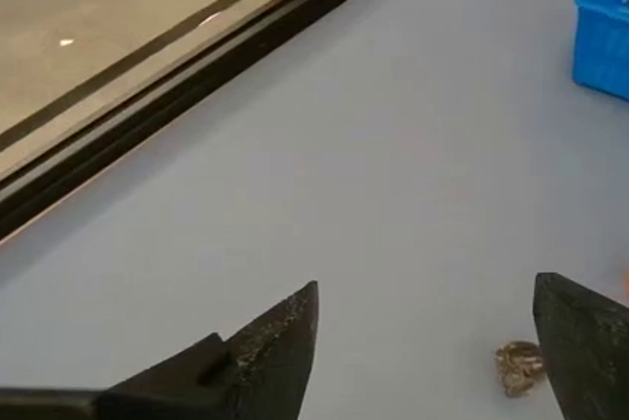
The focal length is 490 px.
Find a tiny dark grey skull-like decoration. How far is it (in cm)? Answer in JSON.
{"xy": [521, 369], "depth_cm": 19.2}
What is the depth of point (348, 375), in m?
0.203
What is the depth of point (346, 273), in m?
0.230
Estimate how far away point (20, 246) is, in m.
0.244
